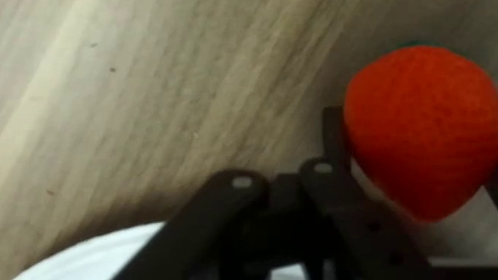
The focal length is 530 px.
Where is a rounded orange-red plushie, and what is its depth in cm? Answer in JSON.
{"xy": [423, 110], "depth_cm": 14.0}
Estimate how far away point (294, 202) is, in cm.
12.0
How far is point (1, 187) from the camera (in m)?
0.17
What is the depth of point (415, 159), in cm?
14.0
